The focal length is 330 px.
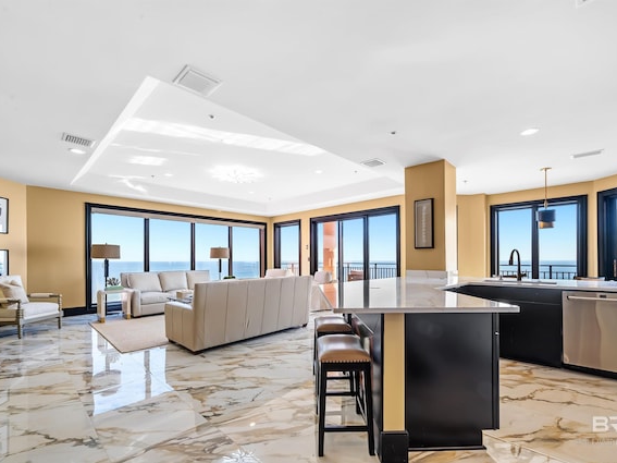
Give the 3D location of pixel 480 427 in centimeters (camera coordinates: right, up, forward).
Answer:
(107, -122, 205)

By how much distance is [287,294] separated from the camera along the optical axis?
5113mm

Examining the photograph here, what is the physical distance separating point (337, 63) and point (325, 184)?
5169mm

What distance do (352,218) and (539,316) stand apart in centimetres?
538

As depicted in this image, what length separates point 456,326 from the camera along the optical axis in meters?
2.09

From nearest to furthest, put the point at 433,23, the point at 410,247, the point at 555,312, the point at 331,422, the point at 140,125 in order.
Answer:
the point at 433,23, the point at 331,422, the point at 555,312, the point at 140,125, the point at 410,247

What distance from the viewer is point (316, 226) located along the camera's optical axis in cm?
955

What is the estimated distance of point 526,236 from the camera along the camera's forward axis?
6.77m

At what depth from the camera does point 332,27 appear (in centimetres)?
194

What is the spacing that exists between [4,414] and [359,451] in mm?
2647

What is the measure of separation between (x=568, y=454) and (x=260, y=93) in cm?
322

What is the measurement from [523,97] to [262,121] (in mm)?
2297

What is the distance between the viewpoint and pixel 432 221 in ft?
15.1

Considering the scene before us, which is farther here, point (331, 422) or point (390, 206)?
point (390, 206)

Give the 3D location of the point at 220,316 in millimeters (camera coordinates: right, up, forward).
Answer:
(-1102, -1066, 4211)

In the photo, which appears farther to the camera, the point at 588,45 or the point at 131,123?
the point at 131,123

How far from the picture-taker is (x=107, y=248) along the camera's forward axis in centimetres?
645

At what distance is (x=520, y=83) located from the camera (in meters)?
2.52

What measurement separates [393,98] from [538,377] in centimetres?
301

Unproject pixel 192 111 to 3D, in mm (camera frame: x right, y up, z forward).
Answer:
(-1246, 1285, 3615)

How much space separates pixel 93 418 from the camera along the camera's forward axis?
2486 mm

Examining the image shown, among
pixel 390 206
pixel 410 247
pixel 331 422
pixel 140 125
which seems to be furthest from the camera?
pixel 390 206

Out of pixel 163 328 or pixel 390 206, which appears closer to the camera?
pixel 163 328
